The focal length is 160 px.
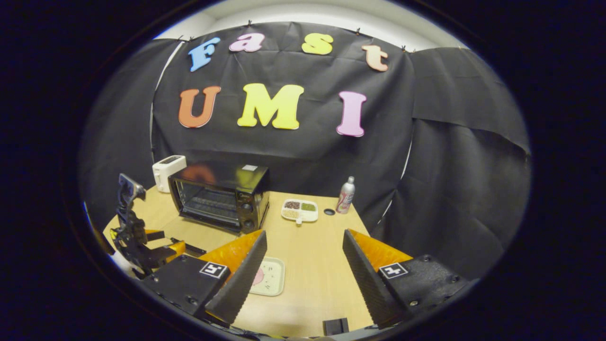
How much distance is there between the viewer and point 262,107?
720mm

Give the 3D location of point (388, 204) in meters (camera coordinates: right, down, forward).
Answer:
(0.595, 0.242, 0.926)

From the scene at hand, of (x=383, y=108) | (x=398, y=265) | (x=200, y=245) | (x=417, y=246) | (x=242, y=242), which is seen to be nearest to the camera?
(x=398, y=265)

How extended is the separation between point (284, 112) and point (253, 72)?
14.30 inches

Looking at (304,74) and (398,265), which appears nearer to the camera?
(398,265)

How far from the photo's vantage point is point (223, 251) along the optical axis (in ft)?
0.30

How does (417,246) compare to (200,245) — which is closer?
(200,245)

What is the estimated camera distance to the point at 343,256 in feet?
1.34

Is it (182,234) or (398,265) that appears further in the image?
(182,234)

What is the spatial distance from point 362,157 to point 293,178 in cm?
41.7

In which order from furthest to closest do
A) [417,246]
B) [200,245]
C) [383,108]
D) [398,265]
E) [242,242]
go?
[383,108]
[417,246]
[200,245]
[242,242]
[398,265]

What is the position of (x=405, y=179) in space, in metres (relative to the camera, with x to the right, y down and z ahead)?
(0.643, 0.039, 0.802)

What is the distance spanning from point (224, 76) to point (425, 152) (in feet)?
4.13

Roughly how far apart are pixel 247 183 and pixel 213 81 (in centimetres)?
74.8

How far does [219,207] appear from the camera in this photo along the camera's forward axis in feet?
1.69

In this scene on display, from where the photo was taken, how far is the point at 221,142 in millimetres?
733

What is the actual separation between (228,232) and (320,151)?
0.61 metres

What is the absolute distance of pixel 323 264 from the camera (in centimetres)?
37.1

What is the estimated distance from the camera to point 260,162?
803mm

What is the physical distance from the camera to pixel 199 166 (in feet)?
1.68

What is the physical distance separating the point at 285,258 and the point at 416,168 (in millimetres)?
850

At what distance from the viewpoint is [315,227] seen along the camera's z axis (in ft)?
1.81

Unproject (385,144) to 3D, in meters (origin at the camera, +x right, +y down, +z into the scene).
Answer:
(0.482, -0.199, 0.790)
